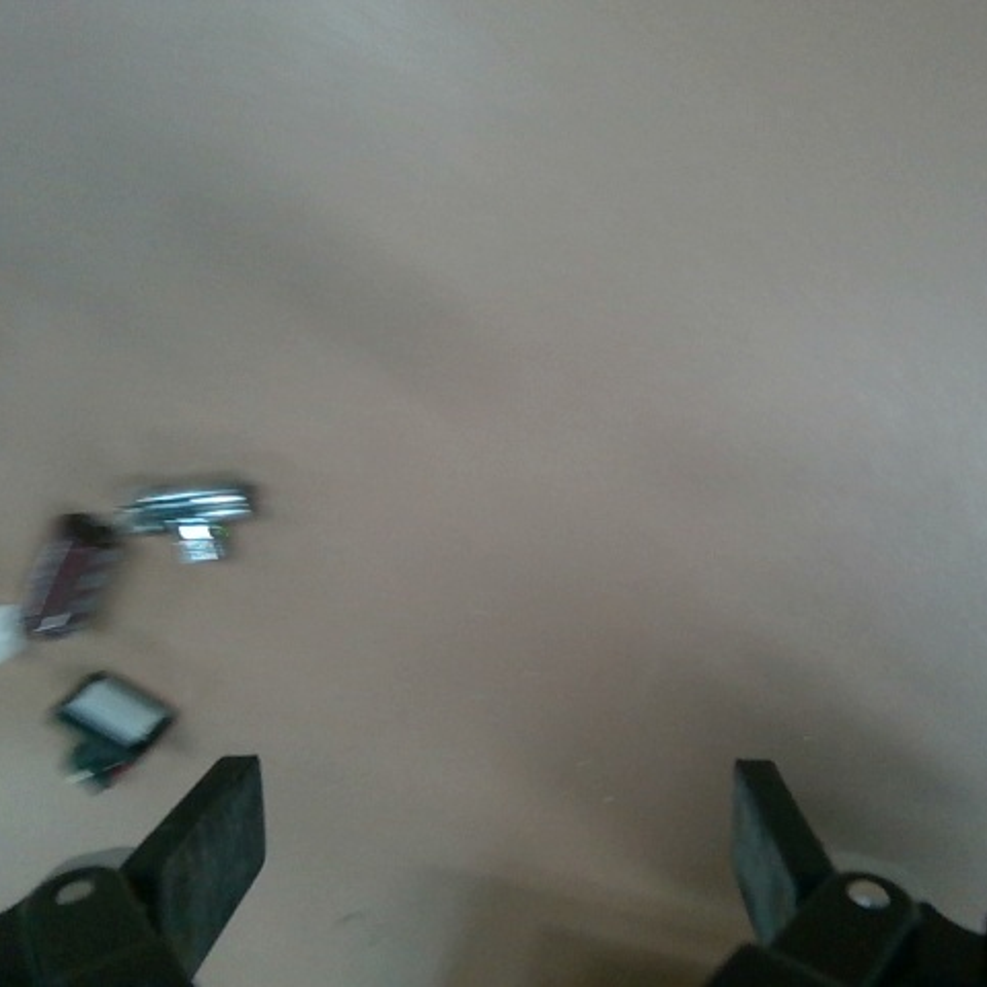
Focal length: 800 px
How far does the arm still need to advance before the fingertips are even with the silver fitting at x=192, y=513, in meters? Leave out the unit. 0.219
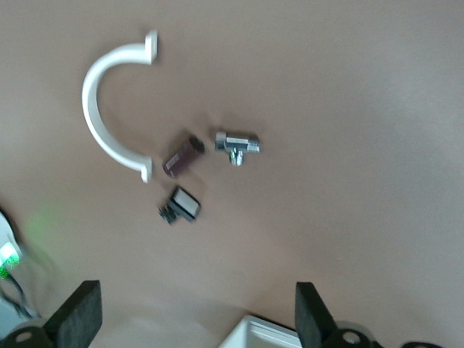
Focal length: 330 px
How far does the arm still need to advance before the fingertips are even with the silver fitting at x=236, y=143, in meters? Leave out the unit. 0.273
